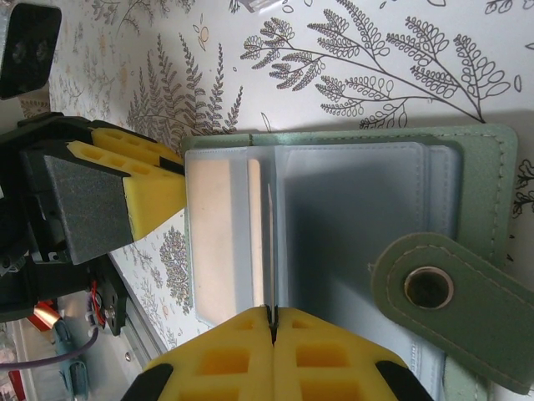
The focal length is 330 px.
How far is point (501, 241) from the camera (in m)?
0.08
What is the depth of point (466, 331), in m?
0.07
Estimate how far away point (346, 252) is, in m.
0.11
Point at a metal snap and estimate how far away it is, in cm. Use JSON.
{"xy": [429, 287], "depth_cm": 7.8}
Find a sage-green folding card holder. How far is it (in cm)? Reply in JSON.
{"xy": [486, 146], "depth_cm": 8.0}
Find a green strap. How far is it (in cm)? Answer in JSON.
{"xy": [485, 326], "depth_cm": 7.3}
